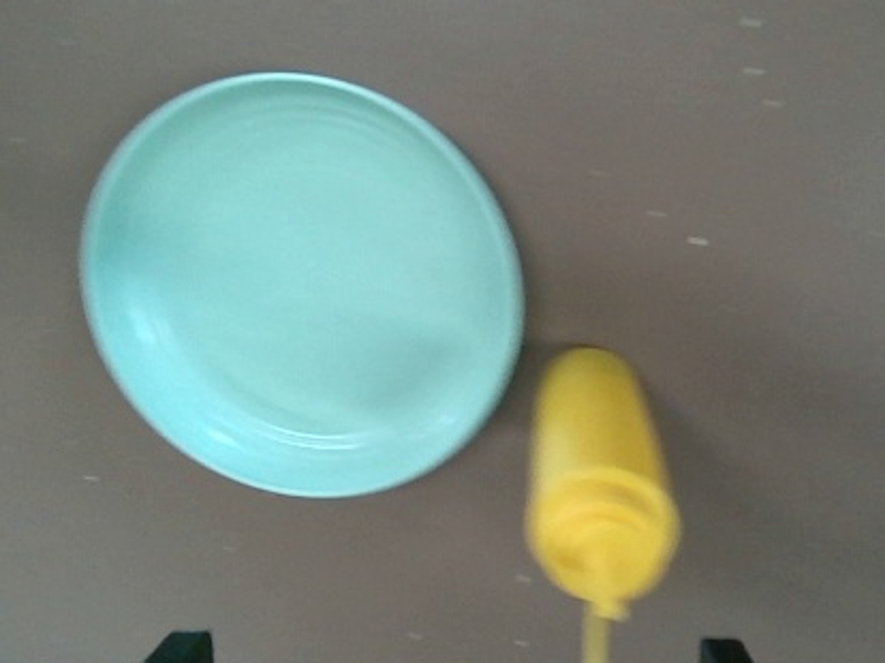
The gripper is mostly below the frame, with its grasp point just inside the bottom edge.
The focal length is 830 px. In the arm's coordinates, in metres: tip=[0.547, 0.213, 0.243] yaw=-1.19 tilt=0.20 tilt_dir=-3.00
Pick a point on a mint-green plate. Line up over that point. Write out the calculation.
Mint-green plate: pixel (302, 285)
Going straight down, the gripper lands at: (512, 335)
Offset right in the image ~ -0.100 m
Offset up in the image ~ 0.020 m
Image right, in the arm's axes = (cos(yaw), sin(yaw)) = (cos(-1.19), sin(-1.19)) = (0.372, -0.928)
Image up, in the arm's axes = (-sin(yaw), cos(yaw)) = (0.928, 0.372)
Move = offset right * image right + offset up * image up = -0.100 * (0.372, -0.928) + 0.020 * (0.928, 0.372) = (-0.019, 0.100) m
Target = tip + move = (0.547, 0.213) + (-0.019, 0.100) = (0.528, 0.313) m
Distance to move = sqrt((-0.019)**2 + 0.100**2) = 0.102 m
Already lined up (within 0.02 m)? 0.102 >= 0.02, so no
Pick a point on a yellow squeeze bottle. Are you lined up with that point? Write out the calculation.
Yellow squeeze bottle: pixel (601, 505)
Going straight down, the gripper lands at: (512, 335)
Offset right in the image ~ 0.034 m
Offset up in the image ~ -0.021 m
Image right, in the arm's axes = (cos(yaw), sin(yaw)) = (cos(-1.19), sin(-1.19)) = (0.372, -0.928)
Image up, in the arm's axes = (-sin(yaw), cos(yaw)) = (0.928, 0.372)
Move = offset right * image right + offset up * image up = 0.034 * (0.372, -0.928) + (-0.021) * (0.928, 0.372) = (-0.007, -0.039) m
Target = tip + move = (0.547, 0.213) + (-0.007, -0.039) = (0.540, 0.174) m
Distance to move = sqrt((-0.007)**2 + (-0.039)**2) = 0.040 m
Lined up (within 0.02 m)? 0.040 >= 0.02, so no
